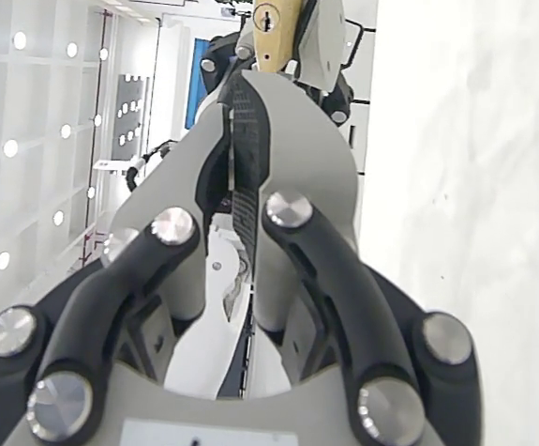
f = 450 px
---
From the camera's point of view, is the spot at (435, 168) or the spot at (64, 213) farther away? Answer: The spot at (64, 213)
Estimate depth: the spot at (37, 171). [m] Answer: 5.62 metres
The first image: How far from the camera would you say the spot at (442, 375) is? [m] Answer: 0.08 metres
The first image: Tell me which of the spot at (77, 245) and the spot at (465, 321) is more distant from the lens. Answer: The spot at (77, 245)
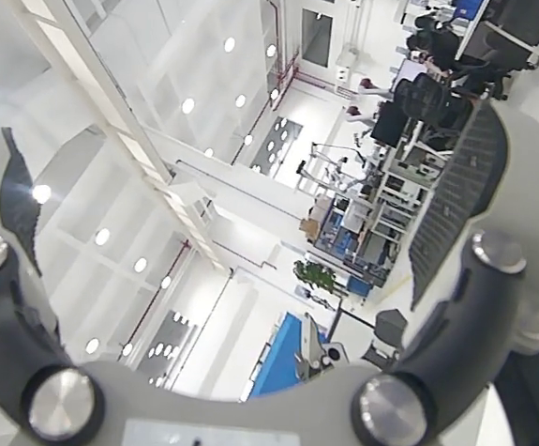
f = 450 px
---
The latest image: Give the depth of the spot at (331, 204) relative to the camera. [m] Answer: 6.70 metres
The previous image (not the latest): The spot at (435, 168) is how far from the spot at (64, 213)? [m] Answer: 6.63 metres
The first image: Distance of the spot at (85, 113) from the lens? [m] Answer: 6.35 metres
